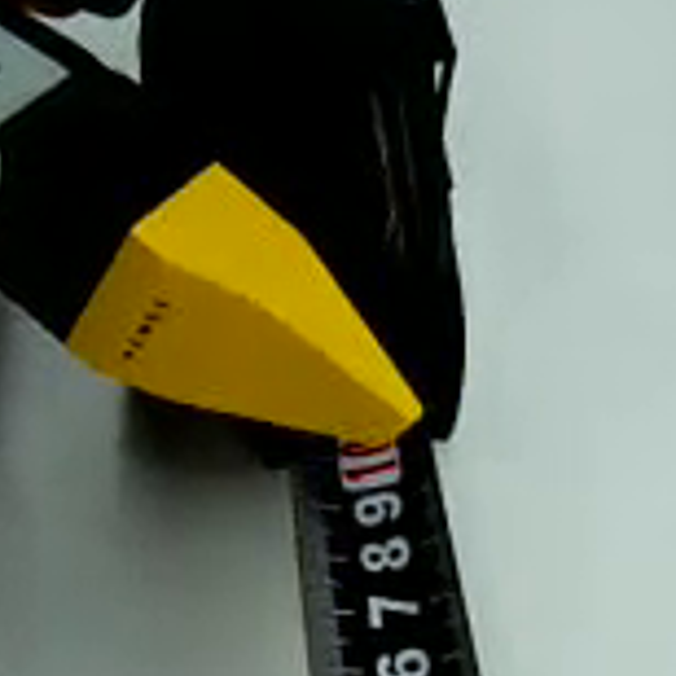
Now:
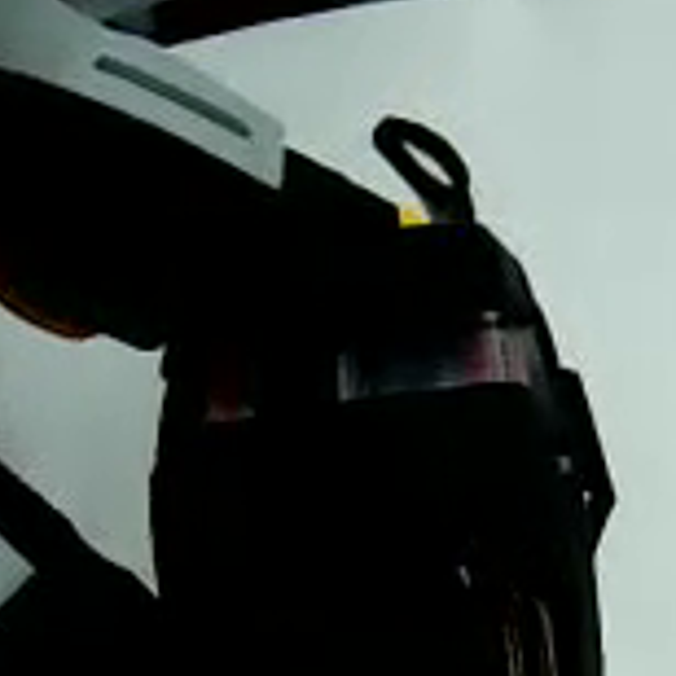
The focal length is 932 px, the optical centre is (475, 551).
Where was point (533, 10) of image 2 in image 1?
out of view
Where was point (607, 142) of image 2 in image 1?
out of view
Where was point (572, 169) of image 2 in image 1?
out of view
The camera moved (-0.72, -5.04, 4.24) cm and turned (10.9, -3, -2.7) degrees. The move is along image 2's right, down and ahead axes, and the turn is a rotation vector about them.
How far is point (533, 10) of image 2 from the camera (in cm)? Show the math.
In image 1: out of view, so can't triangulate
Estimated depth ≈ 36.9 cm
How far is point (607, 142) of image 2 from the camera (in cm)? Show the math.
In image 1: out of view, so can't triangulate
Estimated depth ≈ 27.6 cm
